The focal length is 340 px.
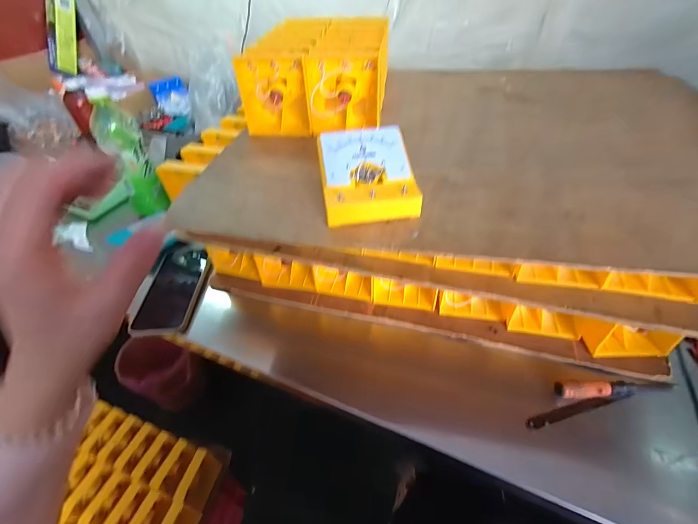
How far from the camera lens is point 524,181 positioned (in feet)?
1.05

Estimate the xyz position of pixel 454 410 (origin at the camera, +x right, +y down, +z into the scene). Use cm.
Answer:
(15.6, 22.0, 49.9)

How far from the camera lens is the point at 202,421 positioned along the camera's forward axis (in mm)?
954

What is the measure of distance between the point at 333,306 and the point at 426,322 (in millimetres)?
126

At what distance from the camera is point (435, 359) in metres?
0.52

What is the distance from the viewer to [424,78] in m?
0.54

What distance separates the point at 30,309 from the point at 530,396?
0.50 metres

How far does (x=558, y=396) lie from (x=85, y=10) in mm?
1468

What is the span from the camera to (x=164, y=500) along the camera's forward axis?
593mm

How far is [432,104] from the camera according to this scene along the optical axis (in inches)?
18.29

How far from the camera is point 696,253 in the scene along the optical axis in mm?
242

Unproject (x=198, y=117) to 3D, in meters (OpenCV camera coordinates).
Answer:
(-0.322, -0.310, 0.721)

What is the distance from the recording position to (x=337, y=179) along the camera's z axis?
29.5cm

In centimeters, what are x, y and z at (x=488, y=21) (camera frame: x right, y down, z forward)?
(27.8, -47.9, 67.1)

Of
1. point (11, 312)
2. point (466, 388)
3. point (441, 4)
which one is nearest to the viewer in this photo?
point (11, 312)

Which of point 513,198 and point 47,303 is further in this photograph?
point 513,198

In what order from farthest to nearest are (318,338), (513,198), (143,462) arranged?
(143,462) → (318,338) → (513,198)

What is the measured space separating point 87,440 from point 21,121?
78.3 centimetres

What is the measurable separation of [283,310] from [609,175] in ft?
1.47

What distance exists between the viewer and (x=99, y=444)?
0.63 metres

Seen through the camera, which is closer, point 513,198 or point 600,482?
point 513,198

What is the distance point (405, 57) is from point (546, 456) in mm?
797

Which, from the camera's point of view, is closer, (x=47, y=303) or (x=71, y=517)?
(x=47, y=303)
